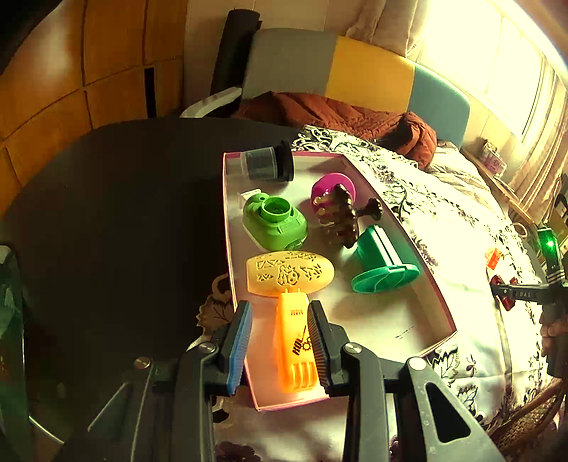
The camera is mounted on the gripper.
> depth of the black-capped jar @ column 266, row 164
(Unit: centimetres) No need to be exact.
roughly 25 cm
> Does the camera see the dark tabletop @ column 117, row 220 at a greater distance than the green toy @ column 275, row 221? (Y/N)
Y
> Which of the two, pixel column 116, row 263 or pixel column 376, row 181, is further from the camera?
pixel column 376, row 181
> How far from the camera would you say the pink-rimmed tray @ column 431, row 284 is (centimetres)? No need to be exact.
roughly 18 cm
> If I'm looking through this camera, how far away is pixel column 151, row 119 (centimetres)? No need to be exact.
roughly 45 cm
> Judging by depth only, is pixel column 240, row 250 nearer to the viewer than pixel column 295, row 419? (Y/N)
N
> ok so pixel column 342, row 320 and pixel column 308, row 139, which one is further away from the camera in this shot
pixel column 308, row 139
